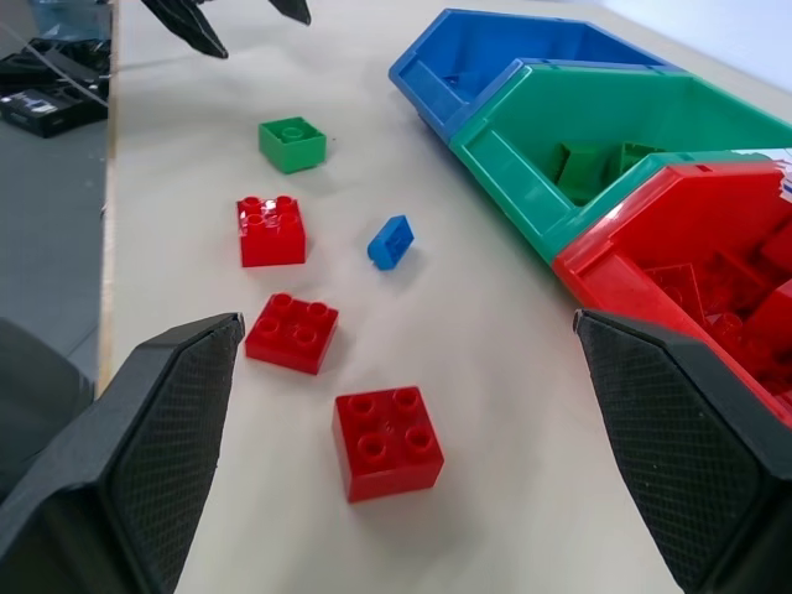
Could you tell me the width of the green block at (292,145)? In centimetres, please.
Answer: 4.1
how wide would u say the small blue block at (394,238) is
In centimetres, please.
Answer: 1.7
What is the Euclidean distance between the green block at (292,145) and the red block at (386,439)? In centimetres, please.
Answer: 19.8
